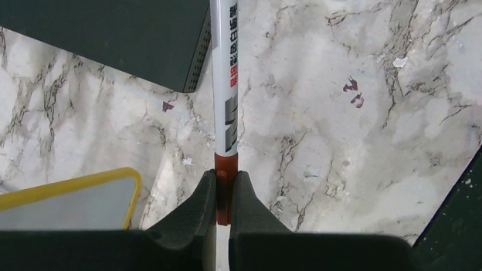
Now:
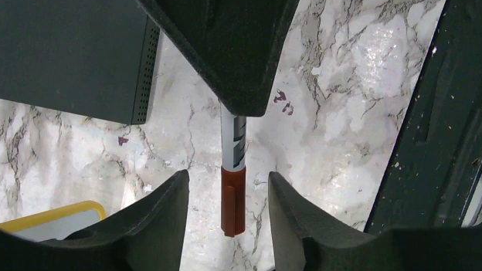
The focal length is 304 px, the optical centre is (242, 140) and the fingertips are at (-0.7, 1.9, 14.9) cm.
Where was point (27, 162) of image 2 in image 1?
[64, 113]
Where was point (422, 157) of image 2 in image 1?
out of view
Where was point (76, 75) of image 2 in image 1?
[129, 28]
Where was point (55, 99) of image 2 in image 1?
[103, 51]
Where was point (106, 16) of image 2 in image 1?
out of view
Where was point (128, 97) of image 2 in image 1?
[183, 62]
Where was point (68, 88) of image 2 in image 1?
[118, 41]
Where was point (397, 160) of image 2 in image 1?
[469, 177]
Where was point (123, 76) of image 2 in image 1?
[181, 37]
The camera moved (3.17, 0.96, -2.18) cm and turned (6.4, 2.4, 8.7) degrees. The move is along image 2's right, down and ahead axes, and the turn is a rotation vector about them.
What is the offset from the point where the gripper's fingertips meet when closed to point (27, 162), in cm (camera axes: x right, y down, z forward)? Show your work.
In image 1: (64, 113)
Lens distortion: small
Corrected for the turn = (64, 113) rotated by (-6.4, -2.4, -8.7) degrees = (47, 176)
Parallax in x = 47 - 27 = 20 px
Pixels from centre = 47 - 242 = -195 px
Depth = (focal length * move right - pixels from centre * move ahead) / parallax = (304 * 3.17 - (-195) * (-2.18)) / 20 = (963.68 - 425.1) / 20 = 538.58 / 20 = 26.9 cm
Right of the camera ~ -19.3 cm
Down from the camera ~ 2.0 cm
Offset = (right, down, depth) - fingertips = (-19.3, 2.0, 26.9) - (-0.7, 1.9, 14.9) = (-18.6, 0.1, 12.0) cm
If I closed now, would that point be between the fingertips? no
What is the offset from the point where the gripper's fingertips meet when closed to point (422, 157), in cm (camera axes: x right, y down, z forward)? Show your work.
In image 1: out of view, so can't triangulate
Estimated depth ~ 22.5 cm
Right of the camera ~ 13.5 cm
Down from the camera ~ 1.3 cm
Offset = (right, down, depth) - fingertips = (13.5, 1.3, 22.5) - (-0.7, 1.9, 14.9) = (14.2, -0.6, 7.6) cm
If I closed now, would that point be between the fingertips? no
